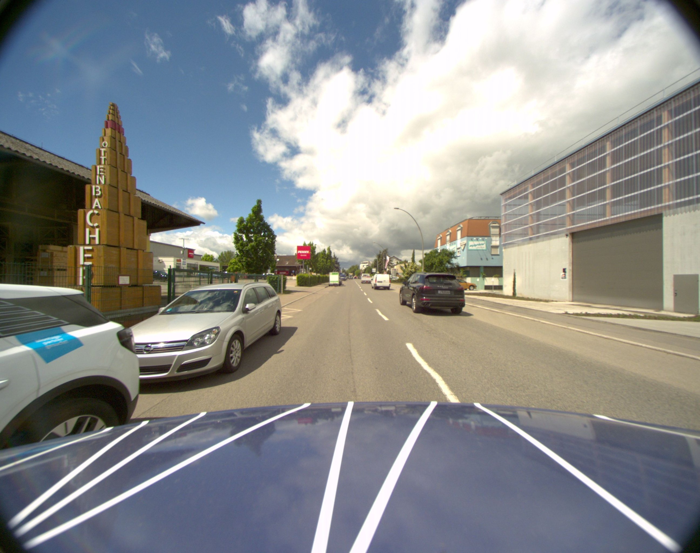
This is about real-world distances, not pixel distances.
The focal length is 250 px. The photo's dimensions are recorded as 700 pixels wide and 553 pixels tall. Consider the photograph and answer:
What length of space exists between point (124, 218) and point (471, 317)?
11648mm

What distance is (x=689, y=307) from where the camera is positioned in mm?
13695

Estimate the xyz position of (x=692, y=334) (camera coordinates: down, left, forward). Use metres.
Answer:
(1.56, -9.58, 6.90)

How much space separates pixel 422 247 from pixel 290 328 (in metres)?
24.6

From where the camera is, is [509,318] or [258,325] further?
[509,318]

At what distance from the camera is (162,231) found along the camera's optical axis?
55.8 ft

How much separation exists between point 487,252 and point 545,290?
17.2 meters

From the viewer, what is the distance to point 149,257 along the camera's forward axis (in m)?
7.91

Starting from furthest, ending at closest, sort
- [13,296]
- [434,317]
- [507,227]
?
[507,227], [13,296], [434,317]

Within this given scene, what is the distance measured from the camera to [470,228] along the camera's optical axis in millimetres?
40253

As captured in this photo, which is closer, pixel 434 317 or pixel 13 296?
pixel 434 317

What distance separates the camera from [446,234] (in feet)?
163

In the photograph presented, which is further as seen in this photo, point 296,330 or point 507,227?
point 507,227

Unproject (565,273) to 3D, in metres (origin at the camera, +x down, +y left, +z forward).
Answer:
(-0.50, -18.90, 21.67)

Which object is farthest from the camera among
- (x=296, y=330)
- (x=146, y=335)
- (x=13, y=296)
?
(x=13, y=296)

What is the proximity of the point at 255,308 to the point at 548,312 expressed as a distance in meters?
12.5

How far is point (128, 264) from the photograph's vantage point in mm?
7188

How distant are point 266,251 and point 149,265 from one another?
1543cm

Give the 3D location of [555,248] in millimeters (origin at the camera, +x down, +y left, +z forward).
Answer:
(-2822, -18893, 22771)

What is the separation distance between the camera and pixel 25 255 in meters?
15.0

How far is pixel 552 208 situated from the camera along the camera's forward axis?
2301 cm

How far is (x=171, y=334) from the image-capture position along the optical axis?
379 centimetres

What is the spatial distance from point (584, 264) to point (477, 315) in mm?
17162
